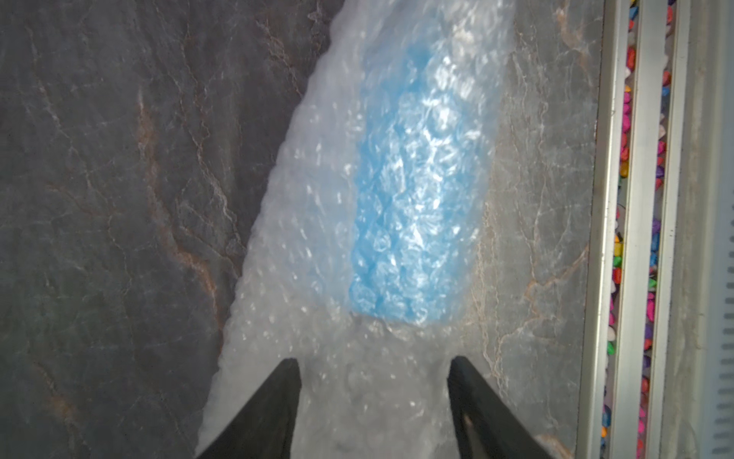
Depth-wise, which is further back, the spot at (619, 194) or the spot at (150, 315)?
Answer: the spot at (619, 194)
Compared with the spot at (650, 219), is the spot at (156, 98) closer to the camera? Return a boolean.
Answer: true
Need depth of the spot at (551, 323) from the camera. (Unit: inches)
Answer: approx. 7.1 inches
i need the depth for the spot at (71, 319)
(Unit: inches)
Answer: approx. 6.1 inches
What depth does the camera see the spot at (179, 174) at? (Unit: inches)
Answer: approx. 6.2 inches
